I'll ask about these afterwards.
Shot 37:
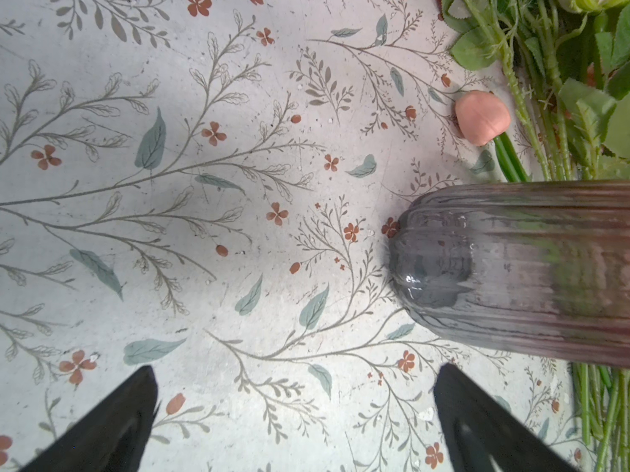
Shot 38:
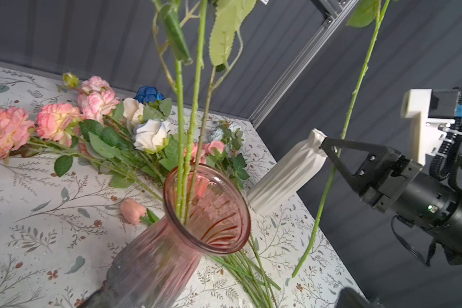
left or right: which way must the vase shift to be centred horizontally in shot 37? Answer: left
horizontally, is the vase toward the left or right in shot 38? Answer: left
